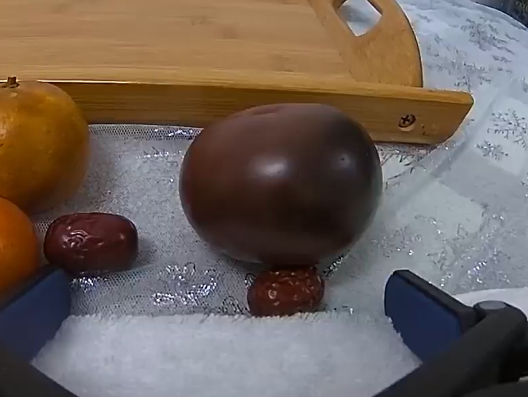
The dark purple round fruit located at [280, 185] has a width of 62 mm.
The camera is separated from the bamboo tray by 286 mm.
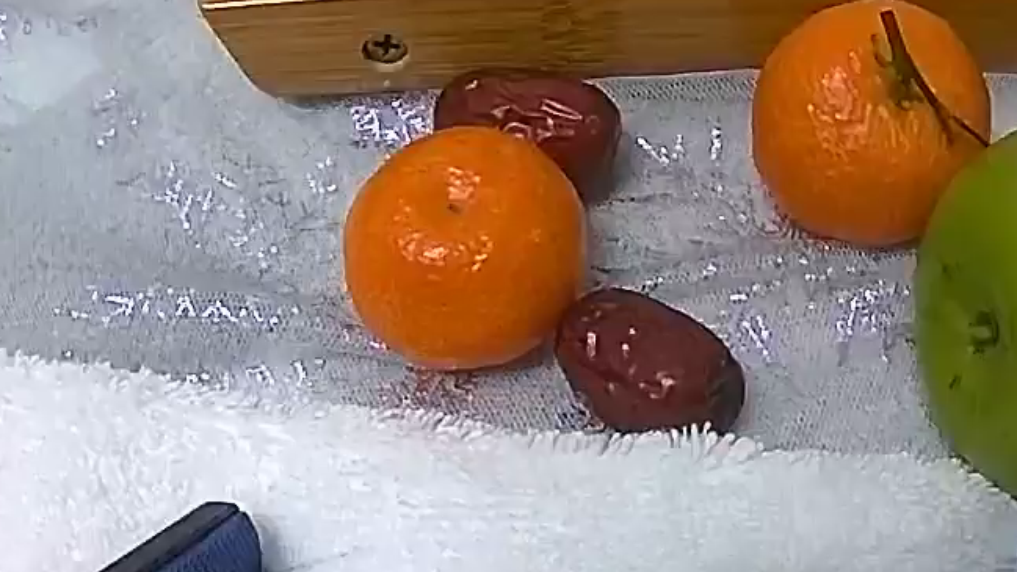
The big orange located at [466, 231] has a width of 35 mm.
The camera is separated from the big orange located at [466, 231] by 164 mm.
